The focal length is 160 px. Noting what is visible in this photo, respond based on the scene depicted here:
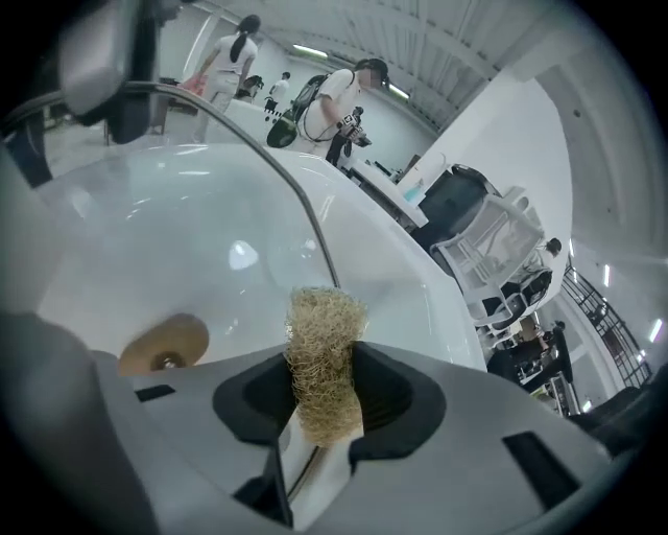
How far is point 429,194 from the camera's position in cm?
122.3

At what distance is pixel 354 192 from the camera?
260mm

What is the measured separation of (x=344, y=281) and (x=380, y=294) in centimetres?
5.8

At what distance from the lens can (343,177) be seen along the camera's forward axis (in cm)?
28.1

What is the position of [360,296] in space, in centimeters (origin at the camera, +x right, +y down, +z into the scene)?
(4.7, 5.2, 24.3)

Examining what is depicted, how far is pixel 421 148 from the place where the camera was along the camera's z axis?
10.933 feet

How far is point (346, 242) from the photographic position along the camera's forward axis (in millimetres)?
234

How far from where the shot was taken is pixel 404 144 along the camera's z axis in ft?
11.219

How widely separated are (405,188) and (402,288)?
4.928 ft

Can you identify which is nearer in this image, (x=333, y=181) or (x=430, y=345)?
(x=430, y=345)

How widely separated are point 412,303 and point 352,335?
0.470ft

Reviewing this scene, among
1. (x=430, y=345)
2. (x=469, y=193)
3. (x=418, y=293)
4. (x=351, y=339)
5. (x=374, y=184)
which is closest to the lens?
(x=351, y=339)

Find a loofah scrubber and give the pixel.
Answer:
(325, 335)

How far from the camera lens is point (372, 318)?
226 mm

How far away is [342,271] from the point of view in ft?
0.798

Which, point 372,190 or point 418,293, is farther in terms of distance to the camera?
point 372,190

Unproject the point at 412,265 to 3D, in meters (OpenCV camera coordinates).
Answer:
(0.122, 0.004, 0.220)

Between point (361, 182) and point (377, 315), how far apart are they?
73.6 centimetres
